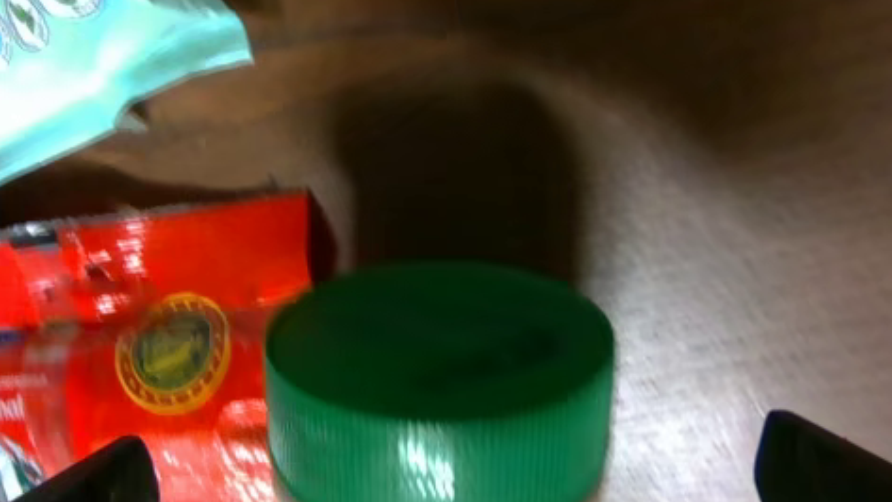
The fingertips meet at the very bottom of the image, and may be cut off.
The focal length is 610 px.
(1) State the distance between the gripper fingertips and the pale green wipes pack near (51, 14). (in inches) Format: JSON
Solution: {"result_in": 4.5}
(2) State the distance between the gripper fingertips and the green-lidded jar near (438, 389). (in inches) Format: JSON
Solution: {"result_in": 0.6}
